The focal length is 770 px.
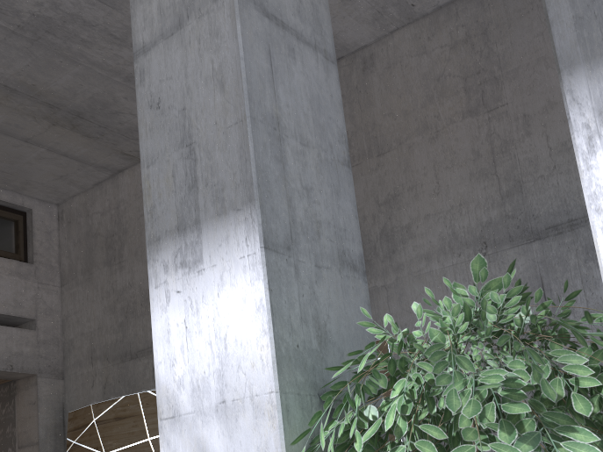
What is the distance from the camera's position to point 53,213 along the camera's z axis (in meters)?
8.09

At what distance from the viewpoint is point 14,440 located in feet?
23.8

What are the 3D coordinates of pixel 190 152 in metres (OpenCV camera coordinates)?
(-0.30, -0.20, 2.11)

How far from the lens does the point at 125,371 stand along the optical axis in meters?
6.99

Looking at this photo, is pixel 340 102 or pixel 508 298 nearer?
pixel 508 298

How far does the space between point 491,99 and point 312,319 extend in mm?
3880

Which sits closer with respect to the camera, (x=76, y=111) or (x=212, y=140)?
(x=212, y=140)

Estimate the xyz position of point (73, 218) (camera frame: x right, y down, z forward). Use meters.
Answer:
(-2.38, -0.08, 7.96)

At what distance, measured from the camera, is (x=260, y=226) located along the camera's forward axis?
6.27 ft

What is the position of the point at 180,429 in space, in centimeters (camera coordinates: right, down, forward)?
(-31, 52, 191)

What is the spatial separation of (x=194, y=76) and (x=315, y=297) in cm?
70

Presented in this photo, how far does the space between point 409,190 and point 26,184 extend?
4031 millimetres

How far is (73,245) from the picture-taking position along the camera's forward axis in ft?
25.8

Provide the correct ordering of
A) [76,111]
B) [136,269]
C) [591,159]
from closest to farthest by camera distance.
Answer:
[591,159], [76,111], [136,269]

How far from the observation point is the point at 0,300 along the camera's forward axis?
23.6ft

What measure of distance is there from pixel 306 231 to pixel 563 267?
3262mm

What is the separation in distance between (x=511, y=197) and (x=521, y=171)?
180 millimetres

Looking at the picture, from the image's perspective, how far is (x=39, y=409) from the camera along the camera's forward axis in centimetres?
715

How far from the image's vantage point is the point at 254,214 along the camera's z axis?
75.8 inches

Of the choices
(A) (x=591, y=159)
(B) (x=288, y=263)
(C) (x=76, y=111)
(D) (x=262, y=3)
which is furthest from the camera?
(C) (x=76, y=111)

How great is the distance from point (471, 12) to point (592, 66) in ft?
14.5

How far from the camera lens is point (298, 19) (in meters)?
2.40

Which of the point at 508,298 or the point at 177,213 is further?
the point at 177,213
